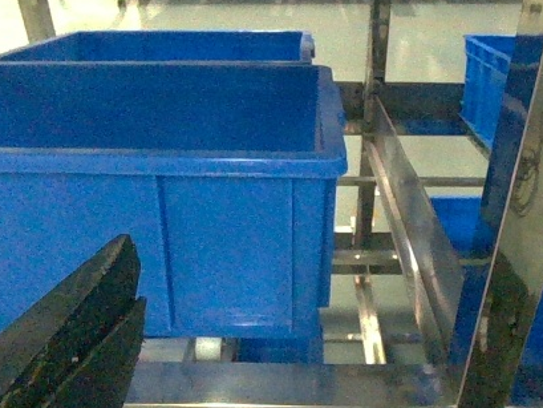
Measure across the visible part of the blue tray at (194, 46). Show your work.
Real span: about 48.1 cm
Edges: (25, 46), (313, 46)
Span in the image = 313 - 25 = 288 px
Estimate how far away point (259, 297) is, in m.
0.432
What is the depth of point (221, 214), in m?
0.405
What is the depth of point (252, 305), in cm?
43.6
